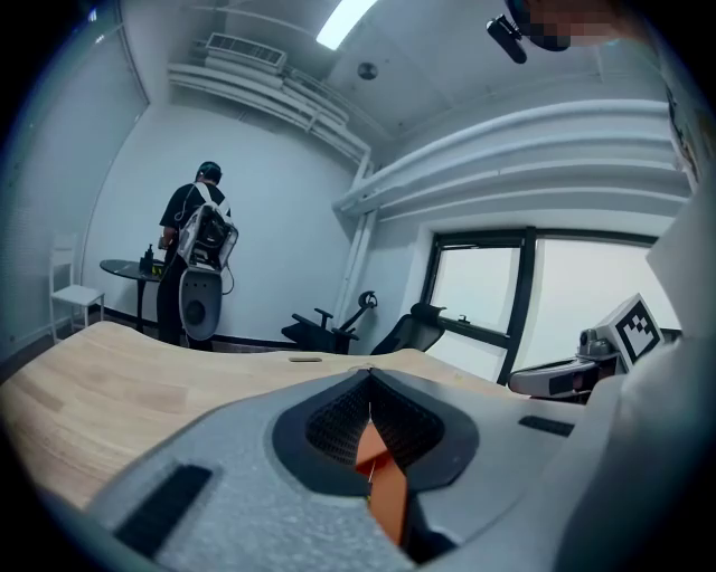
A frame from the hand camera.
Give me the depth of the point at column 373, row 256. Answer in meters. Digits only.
2.025
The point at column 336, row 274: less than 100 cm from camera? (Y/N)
N.
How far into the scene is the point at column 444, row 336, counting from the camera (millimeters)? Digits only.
1401
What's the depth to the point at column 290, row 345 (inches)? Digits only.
78.0
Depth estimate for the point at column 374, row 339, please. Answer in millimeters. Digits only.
1675
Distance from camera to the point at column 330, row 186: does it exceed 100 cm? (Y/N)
Y.
